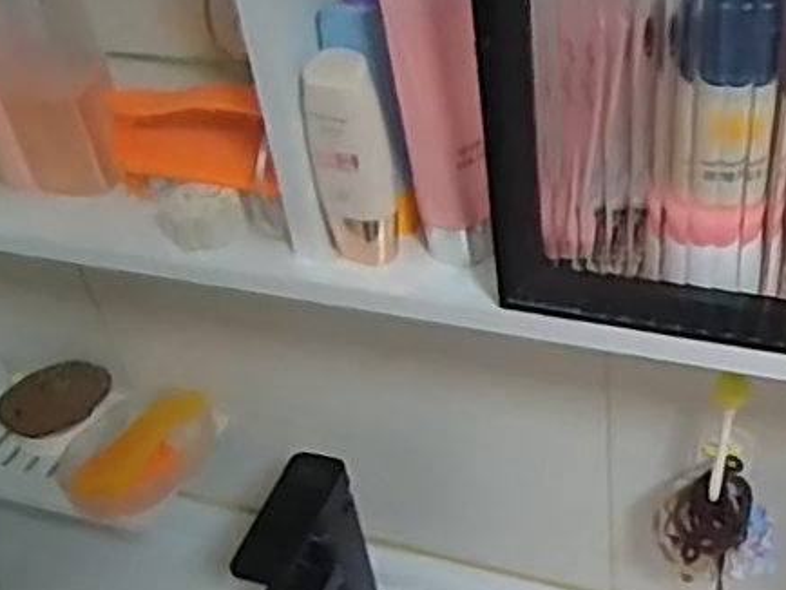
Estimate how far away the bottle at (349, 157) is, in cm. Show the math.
Edge pixels: (327, 48), (375, 267)
Actual span ~ 11.0 cm
Apparent span = sqrt((375 - 327)**2 + (267 - 48)**2) = 224 px
Focal length ~ 1060 px
Depth = focal length * actual span / apparent span = 1060 * 11.0 / 224 = 52.1 cm
